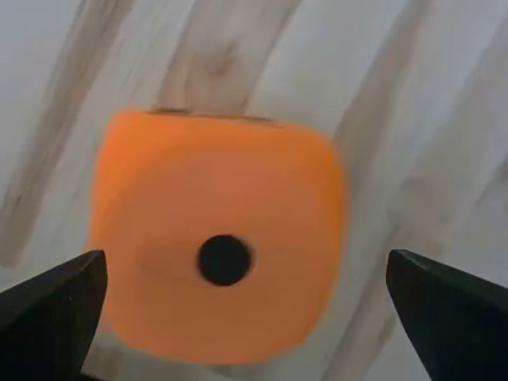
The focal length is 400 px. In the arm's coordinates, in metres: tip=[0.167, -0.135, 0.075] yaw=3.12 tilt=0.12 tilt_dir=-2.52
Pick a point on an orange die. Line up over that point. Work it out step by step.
Orange die: pixel (216, 227)
Where the gripper would land: (243, 248)
Error right in the picture ≈ -0.008 m
Error up in the picture ≈ 0.007 m
Picture right, in the arm's axes = (cos(yaw), sin(yaw)) = (cos(3.12), sin(3.12)) = (-1.000, 0.022)
Picture up, in the arm's axes = (-sin(yaw), cos(yaw)) = (-0.022, -1.000)
Move = error right * picture right + error up * picture up = -0.008 * (-1.000, 0.022) + 0.007 * (-0.022, -1.000) = (0.008, -0.007) m
Target = tip + move = (0.167, -0.135) + (0.008, -0.007) = (0.175, -0.142) m
Length of the move = sqrt(0.008^2 + (-0.007)^2) = 0.011 m
Lined up before moving (within 0.02 m)? 0.011 < 0.02, so yes
